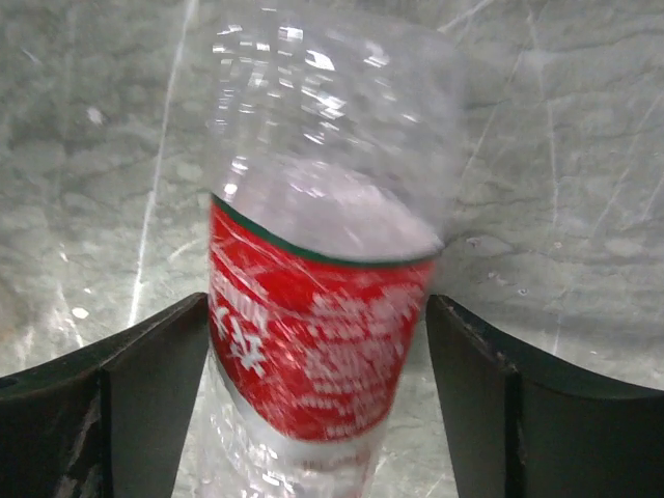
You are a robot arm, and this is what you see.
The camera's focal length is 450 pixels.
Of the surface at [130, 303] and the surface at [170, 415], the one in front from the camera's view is the surface at [170, 415].
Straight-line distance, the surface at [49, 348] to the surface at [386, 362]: 185 millimetres.
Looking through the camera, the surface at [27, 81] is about 164 millimetres away.
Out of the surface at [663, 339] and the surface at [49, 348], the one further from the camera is the surface at [49, 348].
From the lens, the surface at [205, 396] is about 207 millimetres away.
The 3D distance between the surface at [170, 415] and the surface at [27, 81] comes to 135 millimetres.
